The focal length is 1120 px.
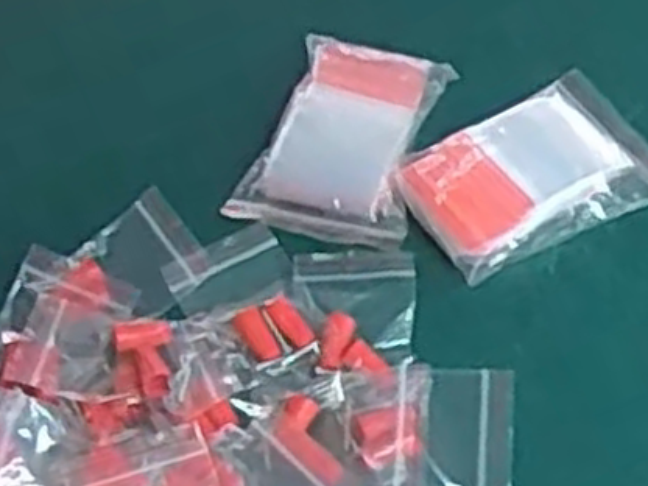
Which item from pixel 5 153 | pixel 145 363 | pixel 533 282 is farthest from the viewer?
pixel 5 153

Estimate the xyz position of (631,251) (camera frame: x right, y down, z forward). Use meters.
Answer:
(0.130, 0.004, 0.482)

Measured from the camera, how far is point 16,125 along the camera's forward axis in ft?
2.427

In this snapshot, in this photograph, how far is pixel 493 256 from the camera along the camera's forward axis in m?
0.467

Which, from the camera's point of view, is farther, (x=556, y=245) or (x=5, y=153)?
(x=5, y=153)

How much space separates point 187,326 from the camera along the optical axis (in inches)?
17.55

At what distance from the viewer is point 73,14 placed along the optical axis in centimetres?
69.0

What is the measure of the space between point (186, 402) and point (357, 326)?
0.254 feet

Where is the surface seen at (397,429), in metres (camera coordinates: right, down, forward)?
(0.028, 0.070, 0.419)

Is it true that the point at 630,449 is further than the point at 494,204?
No

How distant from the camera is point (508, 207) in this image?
477 mm

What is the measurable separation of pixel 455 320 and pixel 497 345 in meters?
0.020

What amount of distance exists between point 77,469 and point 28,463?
18 millimetres

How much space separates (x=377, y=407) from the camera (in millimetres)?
425

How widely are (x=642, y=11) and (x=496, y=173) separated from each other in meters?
0.366

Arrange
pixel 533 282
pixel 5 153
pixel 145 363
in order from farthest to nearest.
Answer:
1. pixel 5 153
2. pixel 533 282
3. pixel 145 363

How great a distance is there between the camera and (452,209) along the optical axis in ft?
1.545

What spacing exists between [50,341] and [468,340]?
0.166m

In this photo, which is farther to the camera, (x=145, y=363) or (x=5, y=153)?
(x=5, y=153)

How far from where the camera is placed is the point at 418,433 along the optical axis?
41.9cm

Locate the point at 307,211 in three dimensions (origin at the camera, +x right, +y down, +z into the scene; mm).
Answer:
(-7, -14, 487)

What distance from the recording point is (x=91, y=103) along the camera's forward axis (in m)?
0.746

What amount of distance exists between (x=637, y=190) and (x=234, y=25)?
32.7cm
